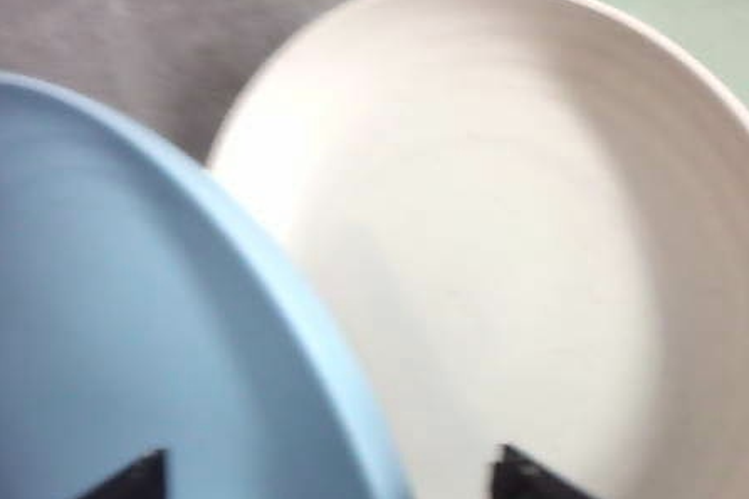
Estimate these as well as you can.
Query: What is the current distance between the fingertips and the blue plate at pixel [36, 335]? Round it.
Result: About 4 in from the blue plate at pixel [36, 335].
